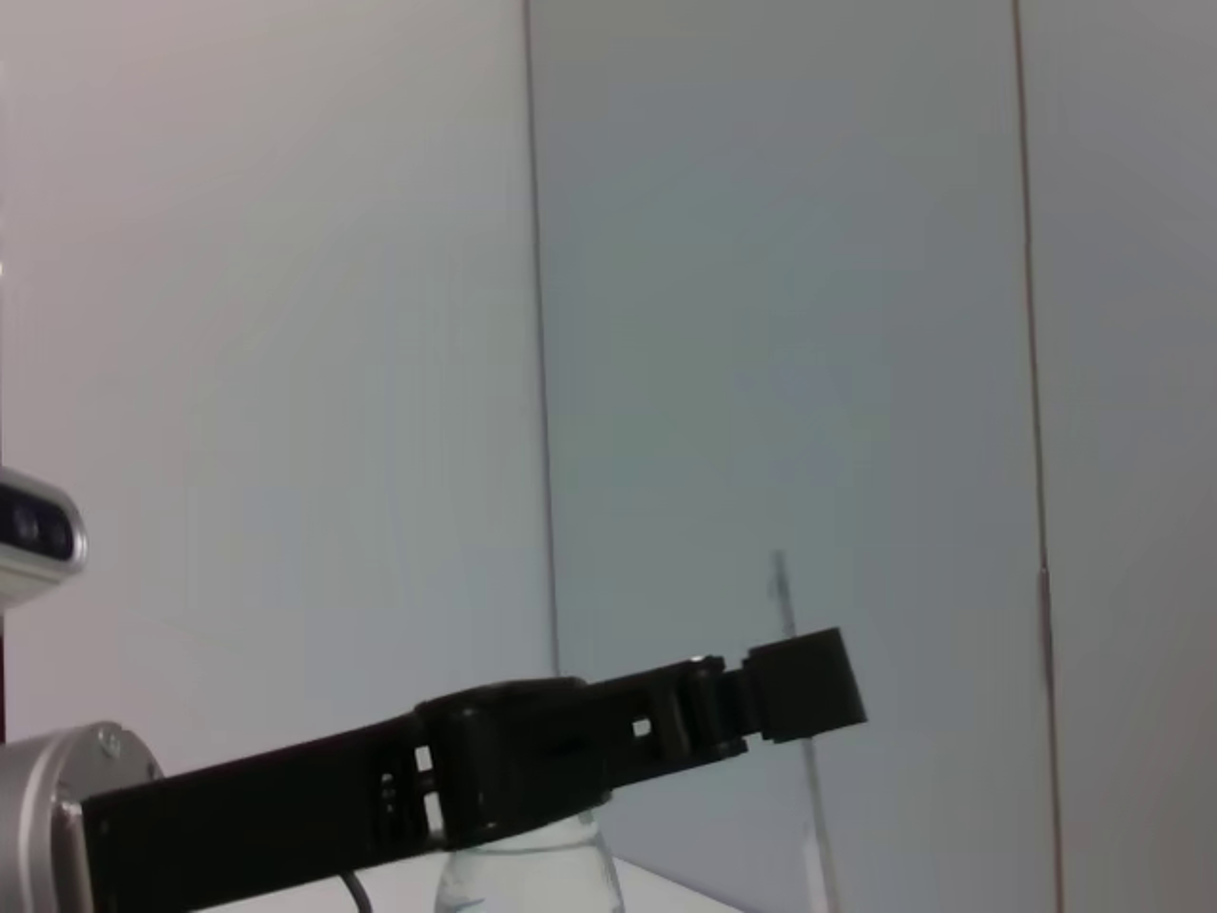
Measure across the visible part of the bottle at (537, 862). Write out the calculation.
True size ~ 5.0 cm
Edge pixels: (447, 862), (613, 862)
Apparent size = 613 - 447 = 166 px
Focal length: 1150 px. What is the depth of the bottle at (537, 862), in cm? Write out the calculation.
Distance from the camera = focal length * true size / apparent size = 1150 * 5.0 / 166 = 34.6 cm
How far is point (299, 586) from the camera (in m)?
0.75
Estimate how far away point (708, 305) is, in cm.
69.1
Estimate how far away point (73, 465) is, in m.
0.69
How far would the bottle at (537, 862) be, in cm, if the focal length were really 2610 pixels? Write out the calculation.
Distance from the camera = focal length * true size / apparent size = 2610 * 5.0 / 166 = 78.6 cm
